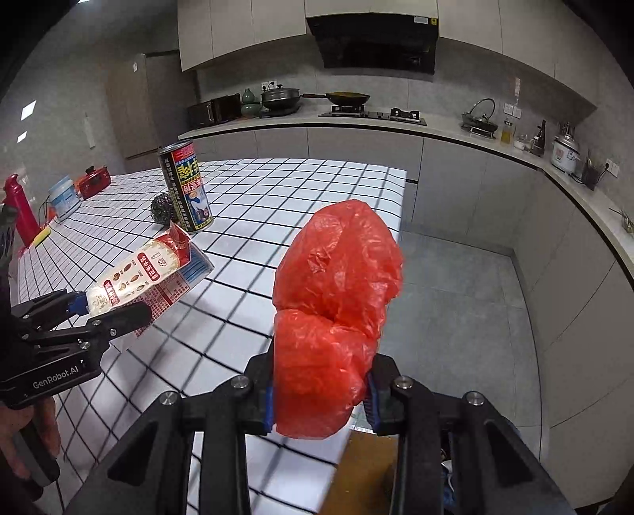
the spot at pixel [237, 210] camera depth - 355 millimetres
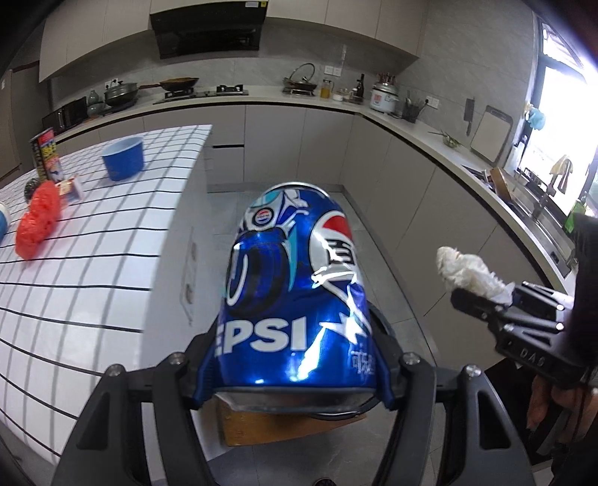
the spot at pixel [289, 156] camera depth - 1619 millimetres
